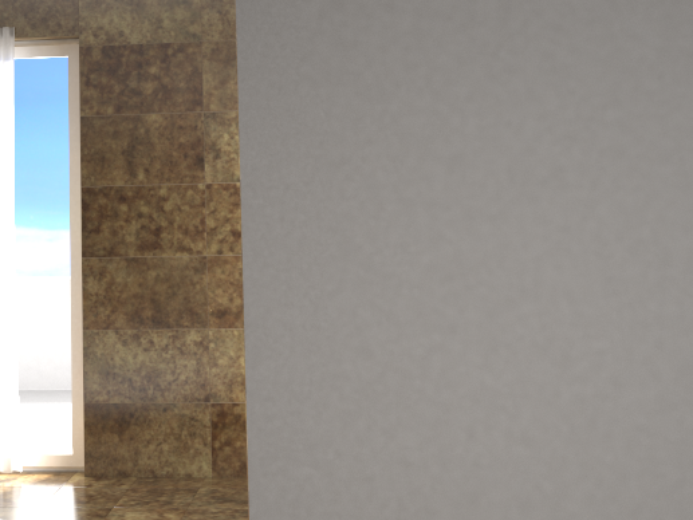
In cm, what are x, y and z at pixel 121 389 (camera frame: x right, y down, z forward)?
(-112, 63, 584)

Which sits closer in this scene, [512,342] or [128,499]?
[512,342]

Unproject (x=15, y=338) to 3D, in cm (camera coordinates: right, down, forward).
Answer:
(-166, 39, 583)

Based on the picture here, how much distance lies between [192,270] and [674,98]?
13.5ft

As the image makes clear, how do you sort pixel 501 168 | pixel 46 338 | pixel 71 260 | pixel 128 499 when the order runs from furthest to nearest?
1. pixel 46 338
2. pixel 71 260
3. pixel 128 499
4. pixel 501 168

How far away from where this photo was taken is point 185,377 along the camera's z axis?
5.82 m

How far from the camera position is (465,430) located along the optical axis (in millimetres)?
1944

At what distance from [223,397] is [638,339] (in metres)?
4.08

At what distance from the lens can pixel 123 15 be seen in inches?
225

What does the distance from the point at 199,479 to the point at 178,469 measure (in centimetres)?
11

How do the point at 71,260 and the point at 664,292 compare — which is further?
the point at 71,260

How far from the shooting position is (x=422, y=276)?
1.93 m

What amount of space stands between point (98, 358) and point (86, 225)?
25.9 inches

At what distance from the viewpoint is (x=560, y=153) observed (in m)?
1.91

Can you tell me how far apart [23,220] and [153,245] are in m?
15.3

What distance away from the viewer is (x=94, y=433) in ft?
19.2

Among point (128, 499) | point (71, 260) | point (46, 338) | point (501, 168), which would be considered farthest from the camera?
point (46, 338)

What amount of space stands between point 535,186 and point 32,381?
7.12m

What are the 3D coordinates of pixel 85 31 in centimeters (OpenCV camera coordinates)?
(-133, -115, 572)

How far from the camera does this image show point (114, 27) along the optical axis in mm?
5718

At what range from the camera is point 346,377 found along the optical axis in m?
1.94

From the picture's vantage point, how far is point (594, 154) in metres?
1.91

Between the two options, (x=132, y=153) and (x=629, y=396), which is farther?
(x=132, y=153)
